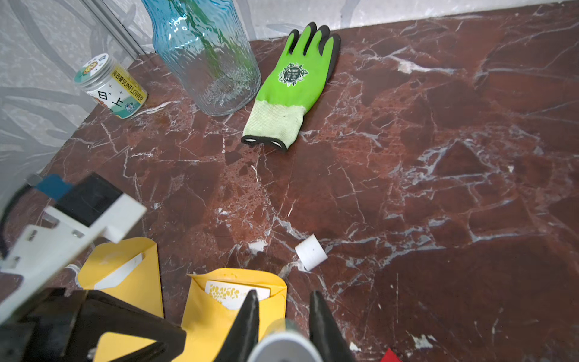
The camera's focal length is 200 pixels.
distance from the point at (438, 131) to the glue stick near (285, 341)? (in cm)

Just about 25.4cm.

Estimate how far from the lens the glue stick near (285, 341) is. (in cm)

Roughly 6.6cm from the viewpoint.

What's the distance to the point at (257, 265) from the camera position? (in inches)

It's roughly 8.5in from the lens.

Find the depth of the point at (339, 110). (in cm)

That's 27.7cm.

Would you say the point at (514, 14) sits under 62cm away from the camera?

yep

